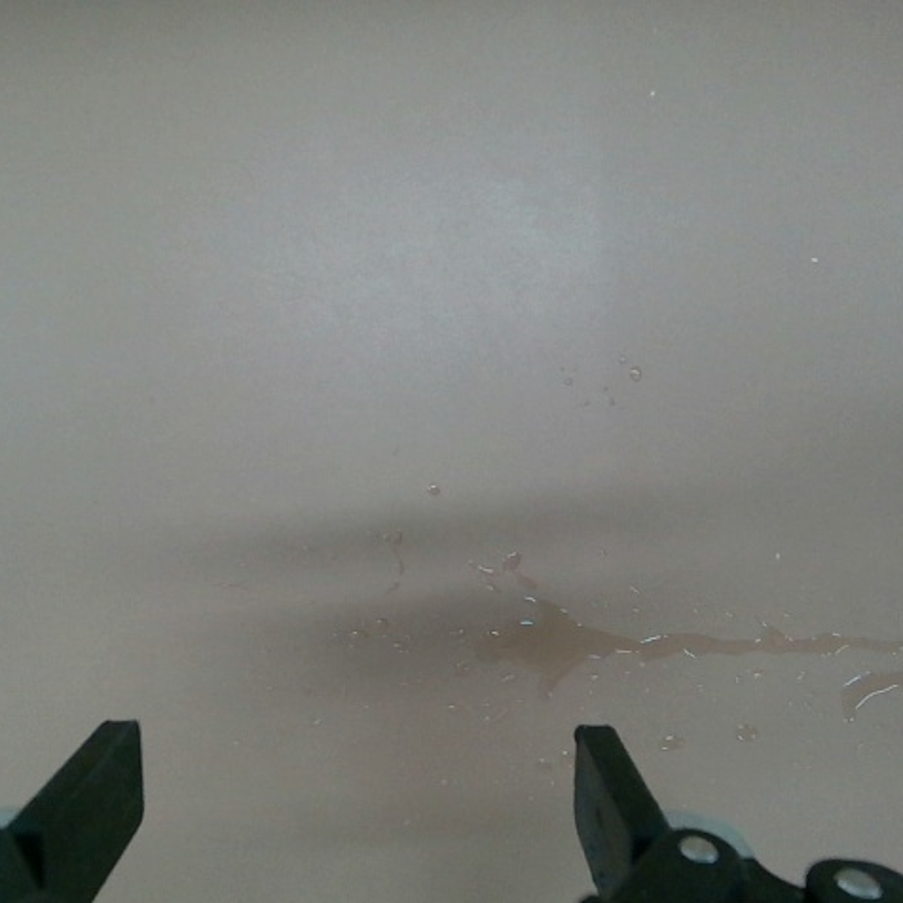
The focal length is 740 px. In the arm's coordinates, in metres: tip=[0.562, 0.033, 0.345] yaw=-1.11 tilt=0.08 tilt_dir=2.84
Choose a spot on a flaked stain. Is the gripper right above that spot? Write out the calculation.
Flaked stain: pixel (547, 644)
Spot straight below the gripper: (422, 478)
Offset right in the picture ~ 0.087 m
Offset up in the picture ~ -0.119 m
Picture right, in the arm's axes = (cos(yaw), sin(yaw)) = (cos(-1.11), sin(-1.11)) = (0.445, -0.896)
Picture up, in the arm's axes = (-sin(yaw), cos(yaw)) = (0.896, 0.445)
Move = offset right * picture right + offset up * picture up = 0.087 * (0.445, -0.896) + (-0.119) * (0.896, 0.445) = (-0.068, -0.131) m
New position = tip + move = (0.562, 0.033) + (-0.068, -0.131) = (0.494, -0.098) m
Length of the move = sqrt((-0.068)**2 + (-0.131)**2) = 0.148 m
Lined up (within 0.02 m)? 0.148 >= 0.02, so no
